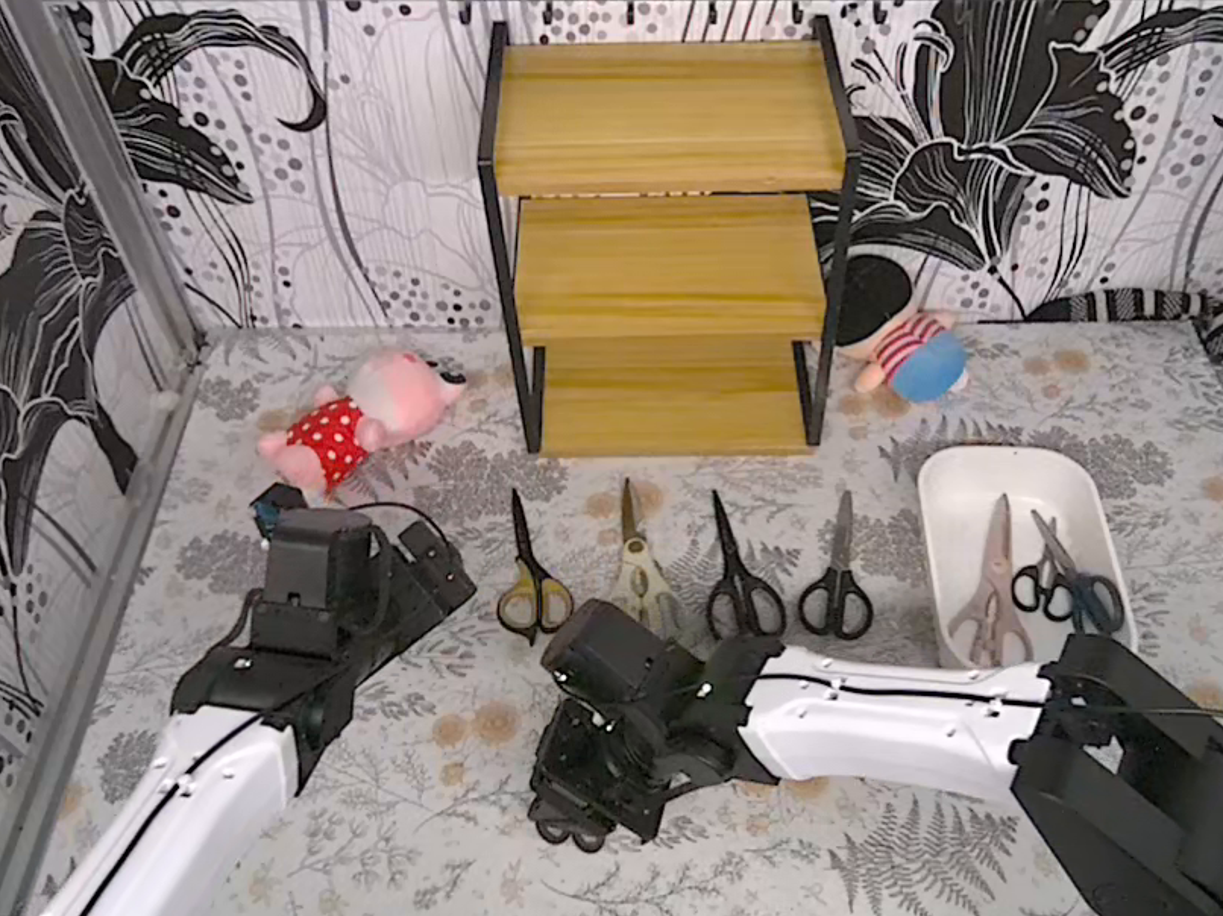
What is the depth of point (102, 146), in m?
1.053
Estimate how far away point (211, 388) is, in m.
1.191
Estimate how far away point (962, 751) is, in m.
0.530
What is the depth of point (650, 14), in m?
0.992
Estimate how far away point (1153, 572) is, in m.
1.036
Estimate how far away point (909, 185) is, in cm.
113.7
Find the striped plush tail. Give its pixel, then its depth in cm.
(1220, 322), 123.4 cm
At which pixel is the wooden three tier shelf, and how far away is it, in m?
(666, 211), 1.134 m
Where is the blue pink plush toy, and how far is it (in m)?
(921, 360), 1.138 m
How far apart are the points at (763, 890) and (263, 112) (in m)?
0.828
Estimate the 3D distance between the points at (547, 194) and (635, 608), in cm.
43.8
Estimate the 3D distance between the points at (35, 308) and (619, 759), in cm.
67.7
